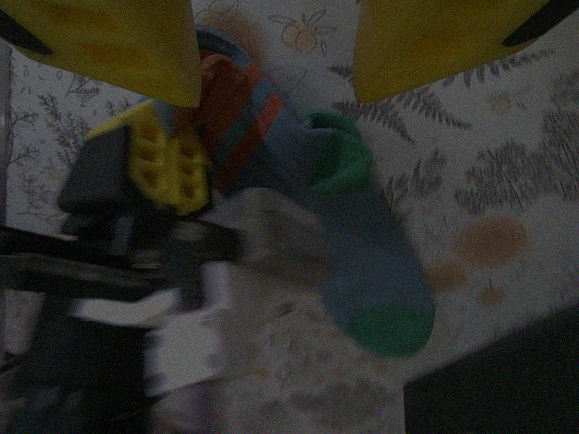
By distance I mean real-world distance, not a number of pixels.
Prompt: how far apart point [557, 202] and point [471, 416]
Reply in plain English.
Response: The straight-line distance between point [557, 202] and point [471, 416] is 17.6 centimetres.

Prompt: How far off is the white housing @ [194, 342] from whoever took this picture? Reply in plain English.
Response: The white housing @ [194, 342] is at a depth of 8.5 centimetres.

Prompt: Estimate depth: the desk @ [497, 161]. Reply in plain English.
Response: From the viewpoint of this photo, the desk @ [497, 161] is 18.8 centimetres away.

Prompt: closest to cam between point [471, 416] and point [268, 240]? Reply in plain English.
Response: From the camera's viewpoint, the closer of point [471, 416] and point [268, 240] is point [268, 240].

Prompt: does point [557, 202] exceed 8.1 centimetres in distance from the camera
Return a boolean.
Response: True

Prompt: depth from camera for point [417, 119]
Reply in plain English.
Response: Point [417, 119] appears at a camera distance of 18.4 centimetres.

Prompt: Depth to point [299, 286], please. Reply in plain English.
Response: The distance between the camera and point [299, 286] comes out to 11.1 centimetres.

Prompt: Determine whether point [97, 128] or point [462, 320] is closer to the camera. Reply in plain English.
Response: Out of point [97, 128] and point [462, 320], closest to the camera is point [97, 128].

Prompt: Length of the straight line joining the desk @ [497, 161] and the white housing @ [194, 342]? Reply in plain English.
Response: Measured point to point, the desk @ [497, 161] and the white housing @ [194, 342] are 18.1 centimetres apart.

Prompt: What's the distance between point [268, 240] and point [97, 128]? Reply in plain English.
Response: The distance of point [268, 240] from point [97, 128] is about 11.3 centimetres.

